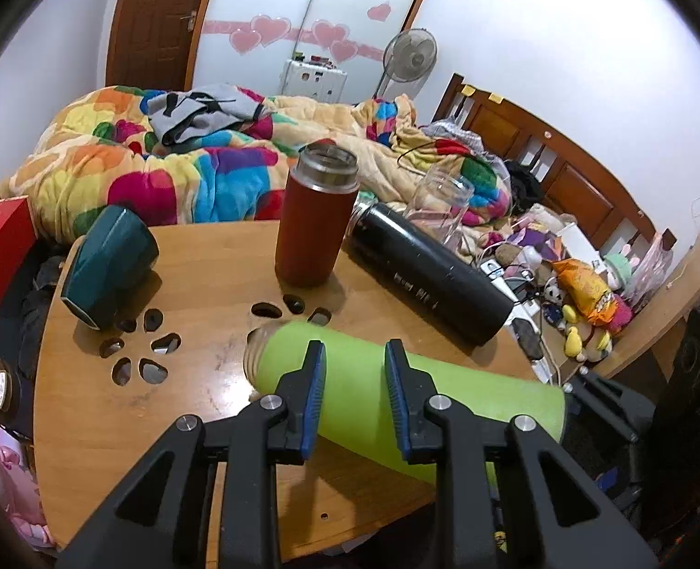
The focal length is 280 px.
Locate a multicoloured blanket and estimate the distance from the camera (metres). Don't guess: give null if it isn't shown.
<173, 172>, 0.401m
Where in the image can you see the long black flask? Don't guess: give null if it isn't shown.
<425, 279>
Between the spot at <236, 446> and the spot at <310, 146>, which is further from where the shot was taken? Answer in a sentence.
Between the spot at <310, 146> and the spot at <236, 446>, the greater distance from the camera belongs to the spot at <310, 146>.
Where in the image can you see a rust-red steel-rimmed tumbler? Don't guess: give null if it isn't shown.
<312, 220>
